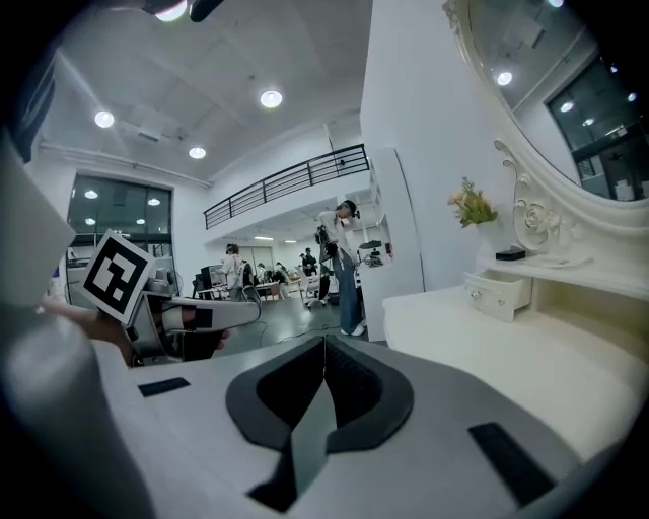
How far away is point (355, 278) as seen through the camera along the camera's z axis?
1.47 meters

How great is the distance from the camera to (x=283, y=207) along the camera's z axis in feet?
12.94

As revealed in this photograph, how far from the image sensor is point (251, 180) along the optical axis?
14.022 ft

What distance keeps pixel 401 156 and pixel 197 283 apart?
14.070 ft

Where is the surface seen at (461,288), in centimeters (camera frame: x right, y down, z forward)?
(44.5, 9.0, 40.0)

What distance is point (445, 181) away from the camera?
0.61m

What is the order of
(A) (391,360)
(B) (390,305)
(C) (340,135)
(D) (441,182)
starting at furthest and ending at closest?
(C) (340,135) > (D) (441,182) > (B) (390,305) > (A) (391,360)

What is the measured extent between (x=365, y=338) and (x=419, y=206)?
1.37 m

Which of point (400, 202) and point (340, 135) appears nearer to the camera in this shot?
point (400, 202)

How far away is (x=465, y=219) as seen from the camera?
38.7cm

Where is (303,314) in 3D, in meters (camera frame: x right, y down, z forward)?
(-0.387, 0.960, 2.620)

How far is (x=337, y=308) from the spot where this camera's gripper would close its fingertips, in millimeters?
2692

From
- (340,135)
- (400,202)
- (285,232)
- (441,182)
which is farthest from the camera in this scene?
(285,232)

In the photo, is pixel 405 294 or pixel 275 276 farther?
pixel 275 276

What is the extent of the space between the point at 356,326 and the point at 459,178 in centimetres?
159.4

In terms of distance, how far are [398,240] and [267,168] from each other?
456.3 centimetres

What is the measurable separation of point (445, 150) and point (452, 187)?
0.585 feet

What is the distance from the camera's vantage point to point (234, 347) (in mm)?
1739

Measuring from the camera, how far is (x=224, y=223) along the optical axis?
14.630 feet

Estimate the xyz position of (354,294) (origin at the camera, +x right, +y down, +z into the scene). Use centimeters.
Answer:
(29.1, 34.2, 151.2)

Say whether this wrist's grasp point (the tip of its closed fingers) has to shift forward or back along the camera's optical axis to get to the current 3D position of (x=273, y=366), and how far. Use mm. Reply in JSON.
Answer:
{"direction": "back", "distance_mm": 43}

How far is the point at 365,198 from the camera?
3.69 m

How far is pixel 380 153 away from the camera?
1.26 metres

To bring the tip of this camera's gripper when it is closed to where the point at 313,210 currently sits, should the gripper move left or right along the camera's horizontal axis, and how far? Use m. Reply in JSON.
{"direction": "left", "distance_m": 0.315}

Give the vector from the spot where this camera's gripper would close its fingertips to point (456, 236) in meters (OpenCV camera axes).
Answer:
(0.671, -0.175, 0.526)

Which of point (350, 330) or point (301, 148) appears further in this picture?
point (301, 148)

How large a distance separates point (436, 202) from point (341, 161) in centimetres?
352.2
